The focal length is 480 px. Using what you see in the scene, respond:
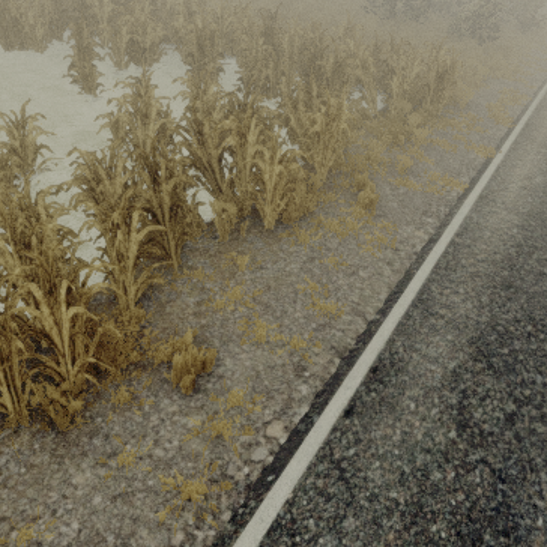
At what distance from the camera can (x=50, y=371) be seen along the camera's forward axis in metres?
5.07

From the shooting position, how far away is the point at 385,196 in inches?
369

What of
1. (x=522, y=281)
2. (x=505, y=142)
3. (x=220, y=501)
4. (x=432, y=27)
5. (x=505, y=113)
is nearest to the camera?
(x=220, y=501)

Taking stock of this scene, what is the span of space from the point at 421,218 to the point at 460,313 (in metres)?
2.75

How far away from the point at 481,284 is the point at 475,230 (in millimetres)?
1648

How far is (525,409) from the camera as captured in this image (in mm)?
5423

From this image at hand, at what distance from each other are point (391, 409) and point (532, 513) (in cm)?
159

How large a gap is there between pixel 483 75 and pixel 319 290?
52.6 ft

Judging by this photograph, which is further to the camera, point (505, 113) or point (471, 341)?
point (505, 113)

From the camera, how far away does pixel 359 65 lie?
12770 millimetres

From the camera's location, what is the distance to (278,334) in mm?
6179

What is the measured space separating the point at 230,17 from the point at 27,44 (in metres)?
5.57

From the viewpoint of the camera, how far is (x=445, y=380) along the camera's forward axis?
5.69 meters

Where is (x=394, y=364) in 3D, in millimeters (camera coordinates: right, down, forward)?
(1494, 1076, 5855)

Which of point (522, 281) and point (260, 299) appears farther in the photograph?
point (522, 281)

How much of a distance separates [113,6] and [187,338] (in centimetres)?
1245

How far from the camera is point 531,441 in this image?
5115 millimetres

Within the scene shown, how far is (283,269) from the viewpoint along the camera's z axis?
7277 mm

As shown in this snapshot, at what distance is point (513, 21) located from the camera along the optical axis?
96.7 feet

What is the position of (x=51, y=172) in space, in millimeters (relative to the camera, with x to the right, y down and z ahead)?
(-3945, -1899, 9146)

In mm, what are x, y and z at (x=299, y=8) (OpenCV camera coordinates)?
(1315, -13085, 22283)

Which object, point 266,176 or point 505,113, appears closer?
point 266,176

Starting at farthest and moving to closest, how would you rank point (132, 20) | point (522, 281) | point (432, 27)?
point (432, 27), point (132, 20), point (522, 281)
